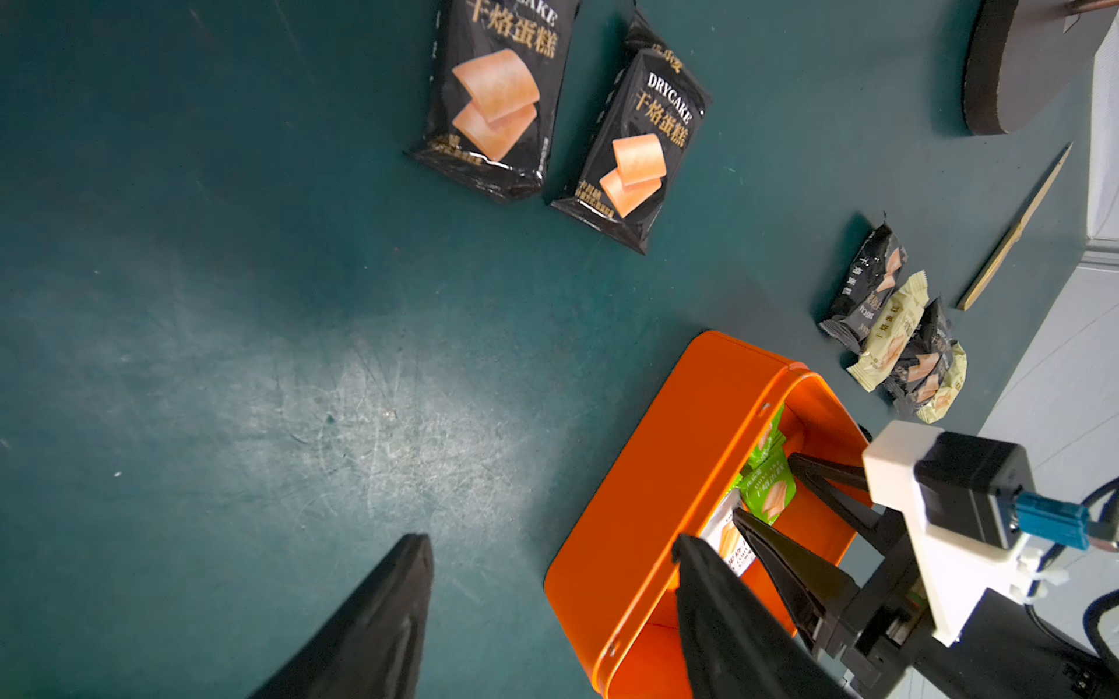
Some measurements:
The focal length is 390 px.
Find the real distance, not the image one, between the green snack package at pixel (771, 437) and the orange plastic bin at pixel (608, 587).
About 14.4 centimetres, straight-line.
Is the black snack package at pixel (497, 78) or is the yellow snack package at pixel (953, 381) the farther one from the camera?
The yellow snack package is further.
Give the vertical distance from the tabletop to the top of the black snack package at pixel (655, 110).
Its top is 1.5 centimetres up.
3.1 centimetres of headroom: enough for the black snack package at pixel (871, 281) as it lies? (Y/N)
Y
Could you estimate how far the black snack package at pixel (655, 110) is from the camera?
Roughly 15.4 centimetres.
